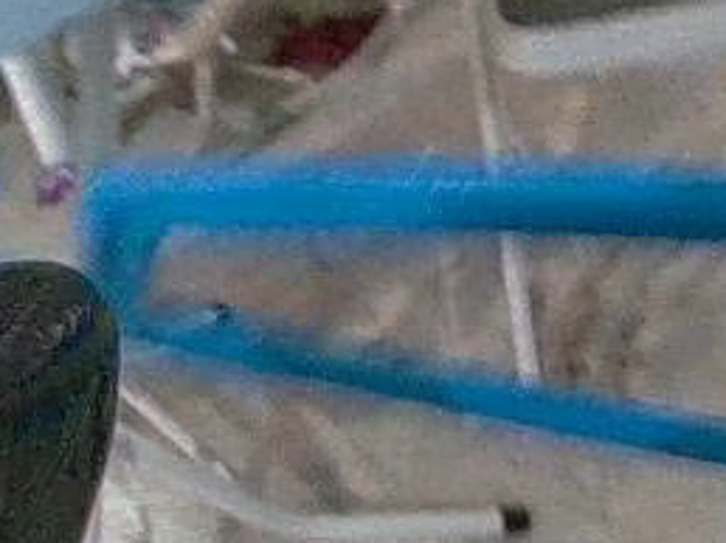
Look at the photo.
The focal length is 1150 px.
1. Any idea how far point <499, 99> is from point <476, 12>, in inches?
3.5 inches
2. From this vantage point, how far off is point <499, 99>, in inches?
44.2 inches
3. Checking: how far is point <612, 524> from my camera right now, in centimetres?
103.5 centimetres
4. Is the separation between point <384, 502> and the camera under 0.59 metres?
No
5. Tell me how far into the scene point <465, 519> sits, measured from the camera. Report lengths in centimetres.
102.1 centimetres
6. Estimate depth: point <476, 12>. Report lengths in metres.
1.086 metres
